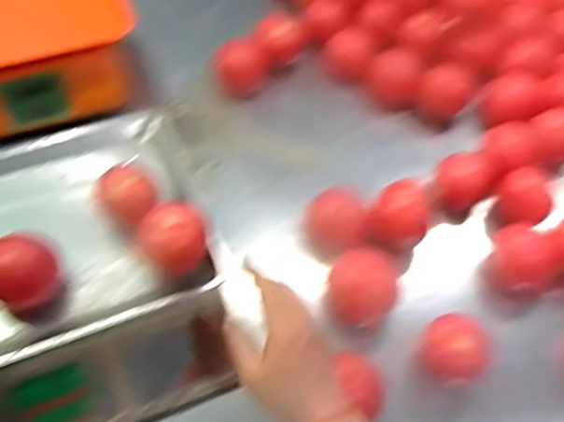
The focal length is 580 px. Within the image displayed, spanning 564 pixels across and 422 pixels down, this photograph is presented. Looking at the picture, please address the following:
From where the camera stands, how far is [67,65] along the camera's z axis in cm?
77.2

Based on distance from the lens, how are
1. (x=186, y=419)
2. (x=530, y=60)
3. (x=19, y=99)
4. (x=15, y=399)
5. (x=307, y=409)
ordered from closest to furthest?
(x=307, y=409) → (x=15, y=399) → (x=186, y=419) → (x=19, y=99) → (x=530, y=60)

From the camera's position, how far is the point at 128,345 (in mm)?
574

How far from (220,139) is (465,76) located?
363 millimetres

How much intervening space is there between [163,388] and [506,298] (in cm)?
41.9

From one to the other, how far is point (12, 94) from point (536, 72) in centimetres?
71.8

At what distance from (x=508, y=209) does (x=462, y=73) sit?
0.218m

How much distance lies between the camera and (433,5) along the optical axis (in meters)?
0.859

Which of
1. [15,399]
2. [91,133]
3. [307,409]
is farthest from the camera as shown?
[91,133]

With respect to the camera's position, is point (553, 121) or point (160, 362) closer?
point (160, 362)

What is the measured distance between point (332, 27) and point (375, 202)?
0.329 m

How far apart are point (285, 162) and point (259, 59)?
167 mm

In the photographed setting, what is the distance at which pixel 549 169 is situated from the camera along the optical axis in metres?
0.791

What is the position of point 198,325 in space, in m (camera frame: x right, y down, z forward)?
(-0.085, 0.117, 0.591)

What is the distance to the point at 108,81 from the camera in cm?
81.0

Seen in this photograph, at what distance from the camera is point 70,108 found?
79.6 centimetres

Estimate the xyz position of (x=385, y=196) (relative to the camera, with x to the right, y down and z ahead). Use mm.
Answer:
(123, -17, 687)

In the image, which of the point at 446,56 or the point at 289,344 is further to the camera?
the point at 446,56

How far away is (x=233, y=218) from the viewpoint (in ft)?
2.468

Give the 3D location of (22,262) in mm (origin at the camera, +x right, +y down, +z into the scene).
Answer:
(-238, 48, 532)

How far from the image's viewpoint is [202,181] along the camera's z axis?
2.518 feet

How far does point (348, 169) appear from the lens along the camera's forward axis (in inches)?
31.63

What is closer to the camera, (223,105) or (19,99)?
(19,99)
